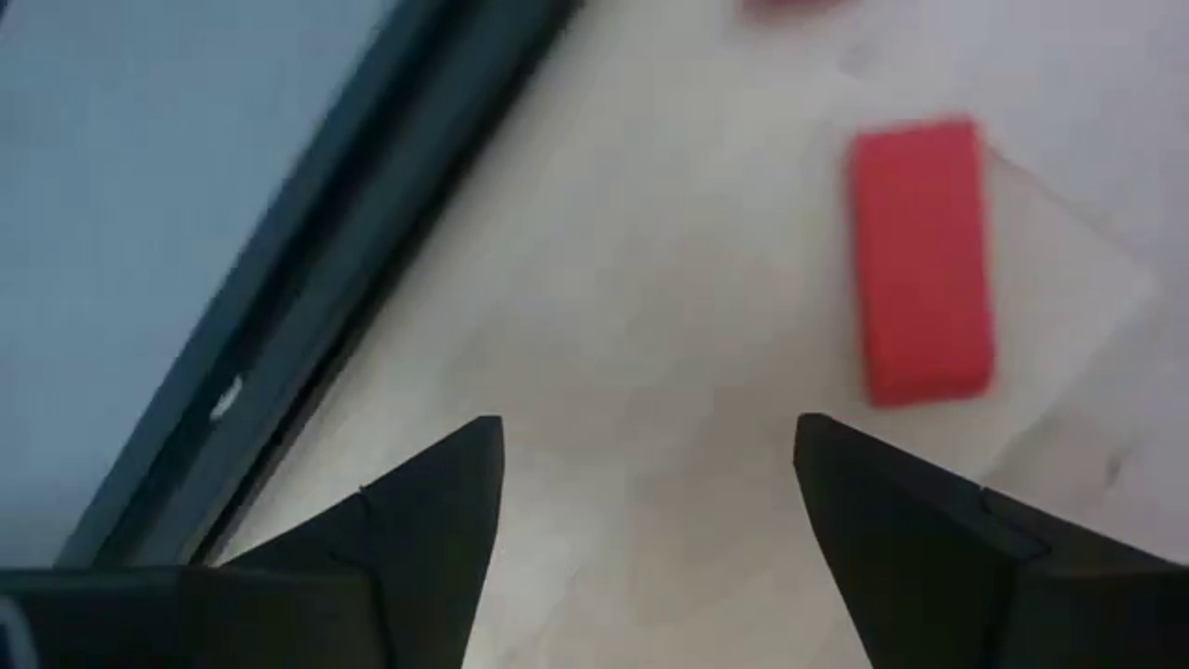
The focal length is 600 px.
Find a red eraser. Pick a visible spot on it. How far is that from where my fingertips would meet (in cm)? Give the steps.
Where the fingertips would meet: pixel (654, 445), depth ≈ 11.0 cm
Red eraser: pixel (916, 261), depth ≈ 9.9 cm
Ahead = object depth − fingertip depth = 9.9 − 11.0 = -1.1 cm
Right of the fingertips ≈ 4.2 cm
Down from the fingertips ≈ -3.2 cm
Distance = √(ahead² + right² + down²) = √((-1.1)² + 4.2² + (-3.2)²) = 5.4 cm
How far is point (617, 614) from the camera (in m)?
0.12
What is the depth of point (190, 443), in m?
0.10
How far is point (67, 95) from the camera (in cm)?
11.5
